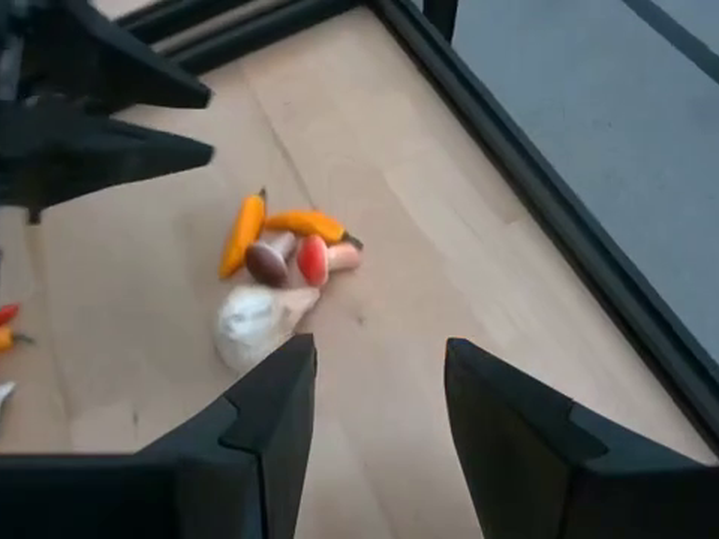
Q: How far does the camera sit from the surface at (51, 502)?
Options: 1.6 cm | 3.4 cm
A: 3.4 cm
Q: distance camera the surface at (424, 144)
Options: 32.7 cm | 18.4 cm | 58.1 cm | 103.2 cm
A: 32.7 cm
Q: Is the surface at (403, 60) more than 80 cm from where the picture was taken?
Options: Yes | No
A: No
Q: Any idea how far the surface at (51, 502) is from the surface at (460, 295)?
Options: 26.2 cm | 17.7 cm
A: 26.2 cm
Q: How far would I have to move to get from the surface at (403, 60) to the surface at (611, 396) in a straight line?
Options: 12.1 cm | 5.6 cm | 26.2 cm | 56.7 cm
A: 26.2 cm
